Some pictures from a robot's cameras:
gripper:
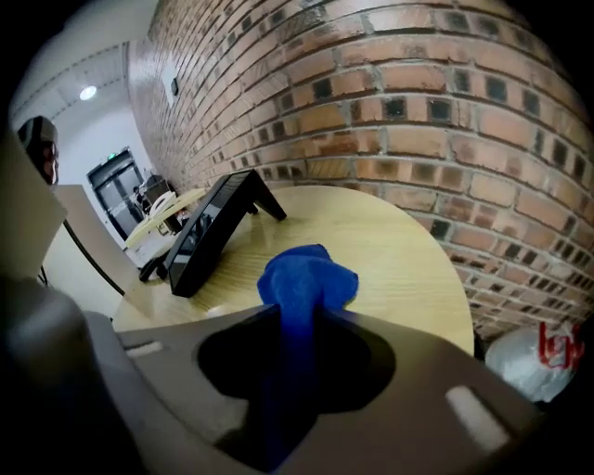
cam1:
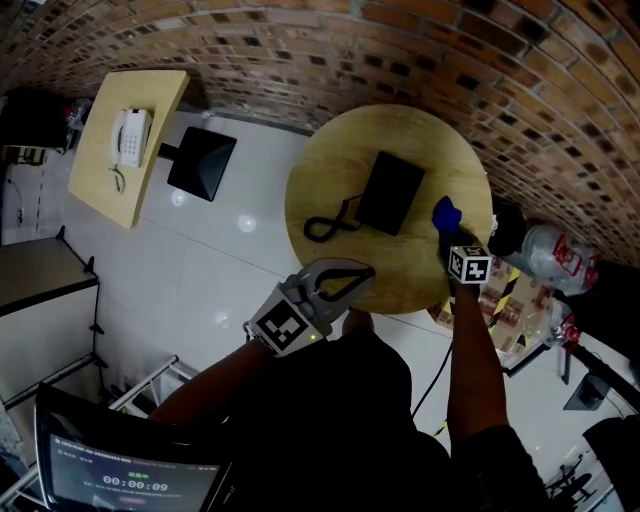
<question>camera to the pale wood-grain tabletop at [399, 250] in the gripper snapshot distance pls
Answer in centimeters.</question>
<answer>about 14 centimeters</answer>
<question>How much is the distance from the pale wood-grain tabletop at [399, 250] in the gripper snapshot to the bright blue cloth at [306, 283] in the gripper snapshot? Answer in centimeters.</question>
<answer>about 12 centimeters</answer>
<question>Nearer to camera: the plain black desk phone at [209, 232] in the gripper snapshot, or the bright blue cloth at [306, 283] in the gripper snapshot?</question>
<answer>the bright blue cloth</answer>
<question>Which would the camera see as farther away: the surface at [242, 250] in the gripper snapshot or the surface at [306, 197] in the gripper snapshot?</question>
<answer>the surface at [306, 197] in the gripper snapshot</answer>
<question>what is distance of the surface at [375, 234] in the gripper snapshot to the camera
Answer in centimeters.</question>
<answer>about 17 centimeters</answer>
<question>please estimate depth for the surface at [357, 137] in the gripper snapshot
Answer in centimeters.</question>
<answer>about 24 centimeters</answer>
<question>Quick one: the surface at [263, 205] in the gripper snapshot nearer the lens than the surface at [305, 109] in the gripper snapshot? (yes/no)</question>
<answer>yes</answer>
